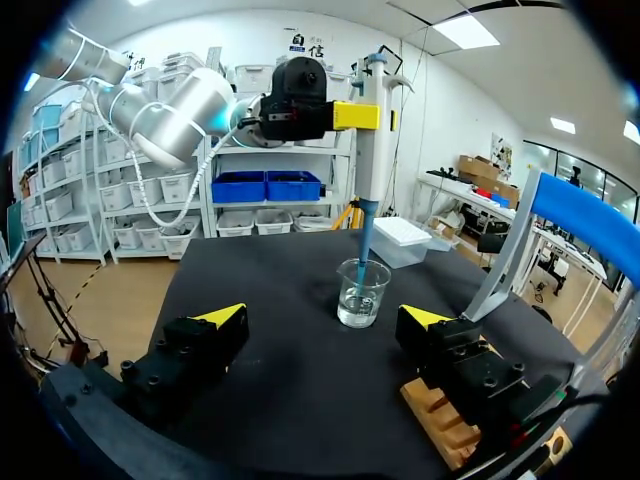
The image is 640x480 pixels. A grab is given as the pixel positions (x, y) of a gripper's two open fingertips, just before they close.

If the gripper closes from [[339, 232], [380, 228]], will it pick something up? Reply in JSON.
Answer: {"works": true}

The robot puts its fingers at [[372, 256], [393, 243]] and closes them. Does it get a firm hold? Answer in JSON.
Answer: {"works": false, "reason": "misses"}

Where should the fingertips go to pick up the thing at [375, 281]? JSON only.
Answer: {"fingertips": [[353, 227], [378, 237]]}

